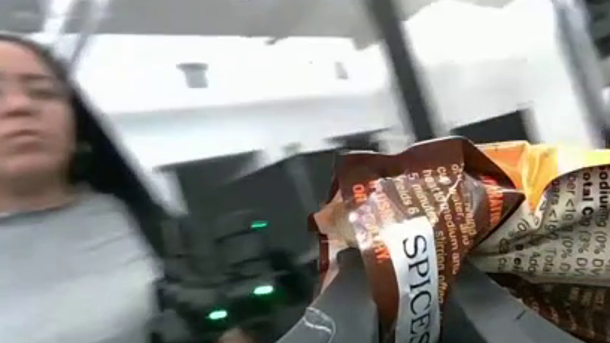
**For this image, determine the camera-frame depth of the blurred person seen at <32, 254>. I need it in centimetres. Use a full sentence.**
The camera is separated from the blurred person seen at <32, 254> by 68.9 centimetres.

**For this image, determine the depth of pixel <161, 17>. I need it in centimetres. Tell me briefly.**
The camera is separated from pixel <161, 17> by 409.6 centimetres.

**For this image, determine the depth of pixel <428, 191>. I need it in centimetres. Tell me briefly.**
The camera is separated from pixel <428, 191> by 9.4 centimetres.

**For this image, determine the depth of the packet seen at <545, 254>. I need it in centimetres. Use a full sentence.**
The camera is separated from the packet seen at <545, 254> by 10.1 centimetres.

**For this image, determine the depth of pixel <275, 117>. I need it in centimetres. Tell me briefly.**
The camera is separated from pixel <275, 117> by 438.6 centimetres.

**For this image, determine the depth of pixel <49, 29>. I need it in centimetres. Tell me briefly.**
The camera is separated from pixel <49, 29> by 386.8 centimetres.

